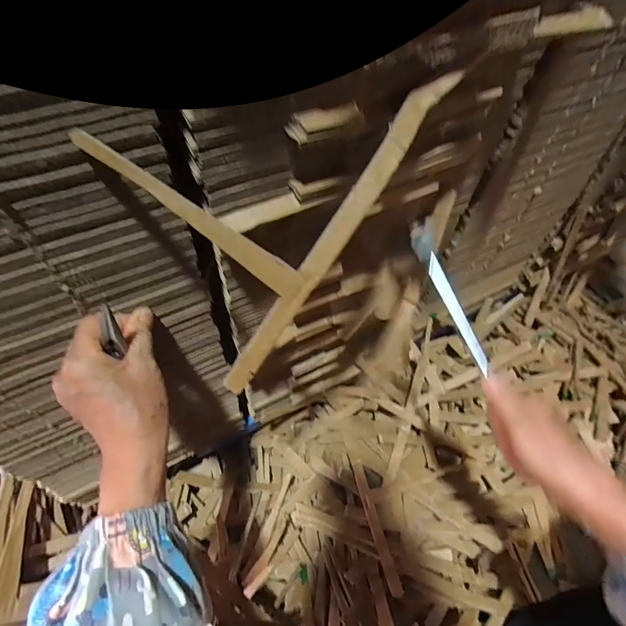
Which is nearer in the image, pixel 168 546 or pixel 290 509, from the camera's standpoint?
pixel 168 546

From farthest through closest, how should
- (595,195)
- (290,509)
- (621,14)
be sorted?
(595,195) → (290,509) → (621,14)

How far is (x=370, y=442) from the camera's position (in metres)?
0.650

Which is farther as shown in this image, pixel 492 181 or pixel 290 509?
pixel 290 509

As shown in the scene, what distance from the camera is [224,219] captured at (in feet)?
0.939

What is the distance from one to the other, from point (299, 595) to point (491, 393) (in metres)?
0.392

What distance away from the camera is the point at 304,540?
1.873 ft

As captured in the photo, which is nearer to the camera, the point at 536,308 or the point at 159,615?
the point at 159,615

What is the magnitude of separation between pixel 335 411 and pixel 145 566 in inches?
19.12

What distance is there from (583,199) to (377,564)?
2.124 ft

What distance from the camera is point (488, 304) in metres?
0.759

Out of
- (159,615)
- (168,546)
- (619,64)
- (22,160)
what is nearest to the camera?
(22,160)

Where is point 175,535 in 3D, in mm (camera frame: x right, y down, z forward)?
(-97, 158, 271)

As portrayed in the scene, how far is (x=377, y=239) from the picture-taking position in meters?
0.449

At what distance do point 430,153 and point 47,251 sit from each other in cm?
30.1

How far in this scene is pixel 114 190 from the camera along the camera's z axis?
23.2 cm

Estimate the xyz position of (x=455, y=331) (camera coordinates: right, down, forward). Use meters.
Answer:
(0.294, 0.039, 0.789)

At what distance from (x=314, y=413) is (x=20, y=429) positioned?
0.450 m

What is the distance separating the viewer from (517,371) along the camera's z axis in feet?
2.343

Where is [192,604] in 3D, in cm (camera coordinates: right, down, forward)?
(-7.7, 18.5, 24.4)

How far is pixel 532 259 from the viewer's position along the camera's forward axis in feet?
2.439

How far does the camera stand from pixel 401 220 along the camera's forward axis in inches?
16.91

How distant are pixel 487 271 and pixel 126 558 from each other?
0.636 meters
